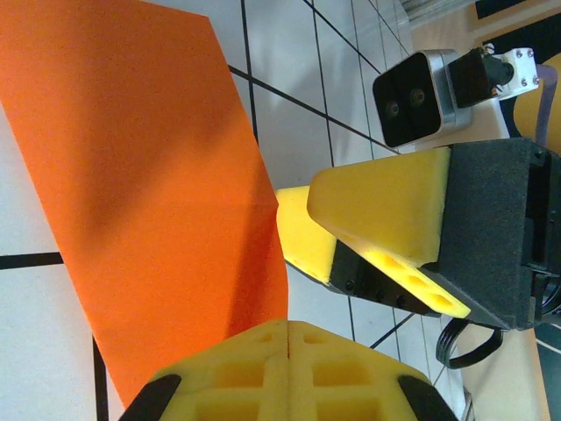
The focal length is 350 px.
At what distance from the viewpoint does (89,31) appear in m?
0.12

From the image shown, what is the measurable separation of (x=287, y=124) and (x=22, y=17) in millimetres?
158

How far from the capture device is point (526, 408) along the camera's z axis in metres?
0.58

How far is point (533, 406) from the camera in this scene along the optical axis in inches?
22.47

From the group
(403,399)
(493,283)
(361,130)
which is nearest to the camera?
(403,399)

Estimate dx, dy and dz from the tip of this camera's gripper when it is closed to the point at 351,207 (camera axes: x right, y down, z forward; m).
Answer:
(0.020, -0.036, 0.006)

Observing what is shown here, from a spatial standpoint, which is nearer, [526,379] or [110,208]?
[110,208]

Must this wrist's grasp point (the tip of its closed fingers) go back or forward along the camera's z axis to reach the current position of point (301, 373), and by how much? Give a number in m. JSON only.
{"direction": "back", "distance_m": 0.029}

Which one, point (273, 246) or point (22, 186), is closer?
point (22, 186)

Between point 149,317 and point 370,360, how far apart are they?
0.09m

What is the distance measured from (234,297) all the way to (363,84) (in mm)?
311

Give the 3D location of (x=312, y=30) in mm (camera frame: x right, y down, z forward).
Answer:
(29, -156, 295)

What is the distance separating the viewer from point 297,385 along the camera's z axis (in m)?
0.06

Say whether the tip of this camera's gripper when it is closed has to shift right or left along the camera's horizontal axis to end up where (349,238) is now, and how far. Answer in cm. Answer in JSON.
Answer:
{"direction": "right", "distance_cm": 1.9}

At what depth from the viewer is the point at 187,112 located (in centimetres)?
15.2

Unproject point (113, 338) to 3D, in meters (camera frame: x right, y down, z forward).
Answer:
(-0.057, 0.043, 0.119)

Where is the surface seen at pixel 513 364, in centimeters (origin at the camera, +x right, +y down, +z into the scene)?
(40.1, 26.0, 58.8)

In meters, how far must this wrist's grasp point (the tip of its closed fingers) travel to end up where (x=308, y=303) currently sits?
0.14

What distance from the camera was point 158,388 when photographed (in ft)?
0.20

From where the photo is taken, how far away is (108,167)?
122mm

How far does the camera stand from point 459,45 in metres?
0.65

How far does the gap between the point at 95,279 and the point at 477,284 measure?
0.384ft

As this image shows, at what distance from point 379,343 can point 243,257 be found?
0.21 meters

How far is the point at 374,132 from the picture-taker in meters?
0.39

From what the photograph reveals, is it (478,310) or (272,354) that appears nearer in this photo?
(272,354)

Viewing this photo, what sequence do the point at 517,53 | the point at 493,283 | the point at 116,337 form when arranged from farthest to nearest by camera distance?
1. the point at 517,53
2. the point at 116,337
3. the point at 493,283

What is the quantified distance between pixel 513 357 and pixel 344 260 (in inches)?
22.93
